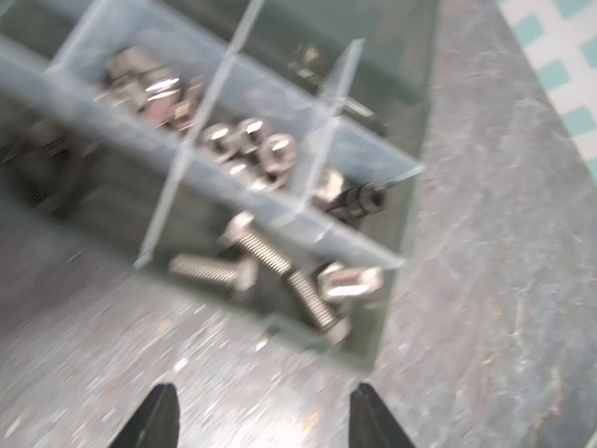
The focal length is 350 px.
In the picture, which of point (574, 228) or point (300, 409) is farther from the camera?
point (574, 228)

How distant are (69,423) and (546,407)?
0.367 meters

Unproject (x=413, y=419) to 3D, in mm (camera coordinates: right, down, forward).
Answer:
(82, 132, 278)

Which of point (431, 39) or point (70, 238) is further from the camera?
point (431, 39)

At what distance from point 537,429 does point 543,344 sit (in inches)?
2.60

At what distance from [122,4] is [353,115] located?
189 mm

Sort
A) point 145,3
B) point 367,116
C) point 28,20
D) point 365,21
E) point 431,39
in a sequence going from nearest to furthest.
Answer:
point 145,3
point 28,20
point 367,116
point 365,21
point 431,39

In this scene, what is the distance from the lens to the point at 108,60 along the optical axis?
21.3 centimetres

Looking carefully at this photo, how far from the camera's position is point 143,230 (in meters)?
0.217

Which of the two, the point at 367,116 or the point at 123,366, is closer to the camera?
the point at 123,366

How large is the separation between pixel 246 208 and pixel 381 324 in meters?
0.108

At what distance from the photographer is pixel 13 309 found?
0.182 m

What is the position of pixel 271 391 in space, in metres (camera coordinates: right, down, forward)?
(-0.019, 0.101, 0.236)

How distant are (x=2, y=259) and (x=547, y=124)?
1.677 ft

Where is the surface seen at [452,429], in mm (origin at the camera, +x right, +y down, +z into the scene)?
(113, 144, 290)

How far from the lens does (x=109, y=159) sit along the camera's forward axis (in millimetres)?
214

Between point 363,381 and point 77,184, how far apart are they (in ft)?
0.749

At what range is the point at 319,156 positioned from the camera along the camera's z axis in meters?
0.216

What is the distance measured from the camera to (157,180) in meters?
0.225

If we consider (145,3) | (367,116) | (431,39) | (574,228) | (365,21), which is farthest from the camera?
(574,228)

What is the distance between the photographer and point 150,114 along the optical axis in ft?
0.714

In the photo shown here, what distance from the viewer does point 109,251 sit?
0.207m

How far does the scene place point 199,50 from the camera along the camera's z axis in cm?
20.5
